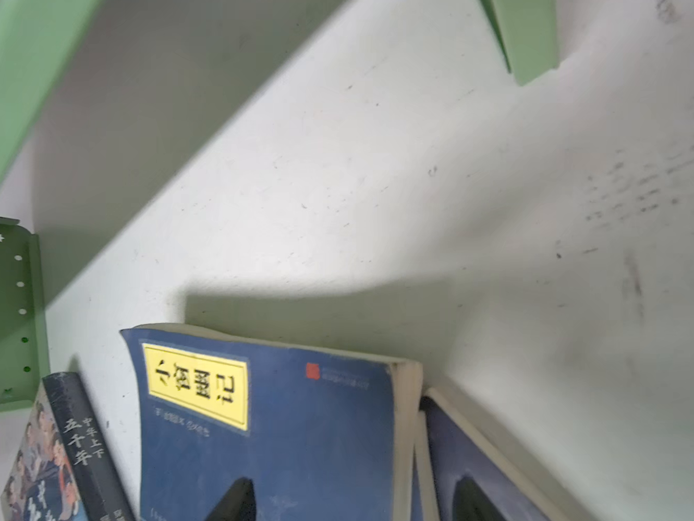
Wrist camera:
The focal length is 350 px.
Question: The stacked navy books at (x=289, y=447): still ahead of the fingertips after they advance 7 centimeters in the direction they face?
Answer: no

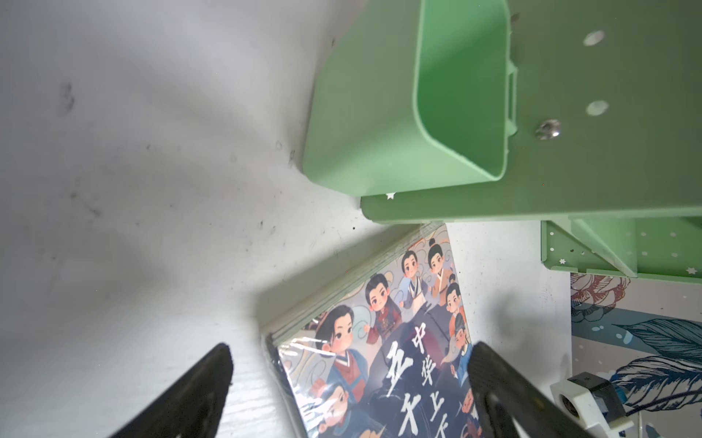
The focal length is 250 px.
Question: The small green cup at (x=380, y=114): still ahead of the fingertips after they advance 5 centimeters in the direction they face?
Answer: no

